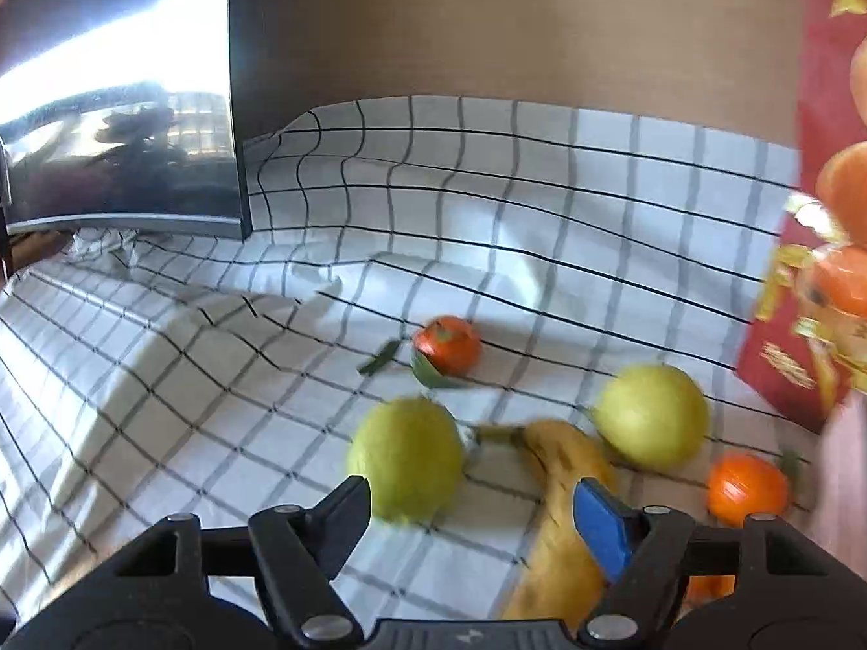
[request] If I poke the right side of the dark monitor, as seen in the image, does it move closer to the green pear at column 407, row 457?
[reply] no
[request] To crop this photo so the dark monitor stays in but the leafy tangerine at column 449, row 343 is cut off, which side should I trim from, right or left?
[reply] right
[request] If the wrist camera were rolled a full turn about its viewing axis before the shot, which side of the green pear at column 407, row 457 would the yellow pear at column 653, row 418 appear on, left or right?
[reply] right
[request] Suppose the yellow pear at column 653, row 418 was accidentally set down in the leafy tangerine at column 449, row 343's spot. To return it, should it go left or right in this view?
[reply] right
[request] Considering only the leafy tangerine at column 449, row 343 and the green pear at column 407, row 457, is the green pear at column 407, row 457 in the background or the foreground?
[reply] the foreground
